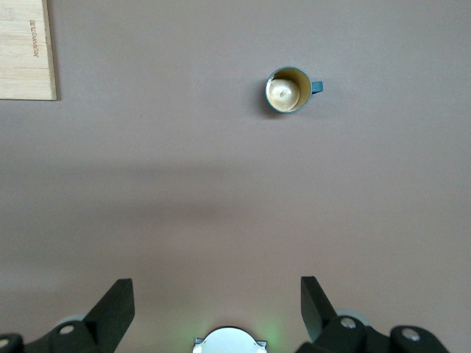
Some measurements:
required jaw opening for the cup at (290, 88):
9 cm
